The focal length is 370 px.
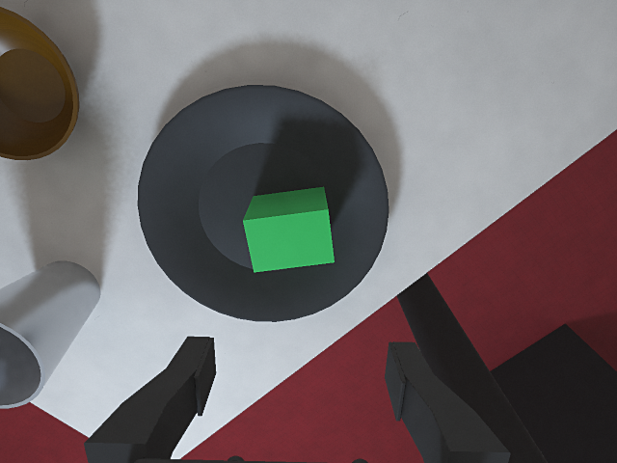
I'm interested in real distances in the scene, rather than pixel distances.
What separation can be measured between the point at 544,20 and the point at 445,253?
192 mm

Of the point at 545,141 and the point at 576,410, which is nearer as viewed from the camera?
the point at 545,141

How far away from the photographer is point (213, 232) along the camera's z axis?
1.068ft

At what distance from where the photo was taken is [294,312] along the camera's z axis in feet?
1.111

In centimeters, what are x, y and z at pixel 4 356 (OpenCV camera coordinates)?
(-24.4, 10.0, 29.9)

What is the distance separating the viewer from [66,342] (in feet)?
0.943

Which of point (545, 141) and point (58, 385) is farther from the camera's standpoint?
point (58, 385)

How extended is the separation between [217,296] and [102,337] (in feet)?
0.448

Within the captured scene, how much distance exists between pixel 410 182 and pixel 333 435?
1379mm

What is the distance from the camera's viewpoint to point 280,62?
278 millimetres

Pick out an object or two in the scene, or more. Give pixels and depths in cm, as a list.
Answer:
- bowl [33,91]: 28.0 cm
- cup [41,325]: 26.5 cm
- plate [242,165]: 30.3 cm
- block [288,230]: 26.3 cm

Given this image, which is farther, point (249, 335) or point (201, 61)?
point (249, 335)

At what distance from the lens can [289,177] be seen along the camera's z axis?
0.308 m

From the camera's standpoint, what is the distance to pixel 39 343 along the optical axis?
0.839 feet

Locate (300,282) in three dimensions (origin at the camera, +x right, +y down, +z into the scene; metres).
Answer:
(-0.007, 0.046, 0.339)

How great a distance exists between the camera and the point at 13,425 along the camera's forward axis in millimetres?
1384

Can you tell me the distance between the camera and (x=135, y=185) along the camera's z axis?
1.026 feet

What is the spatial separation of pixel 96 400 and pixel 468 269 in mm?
1048
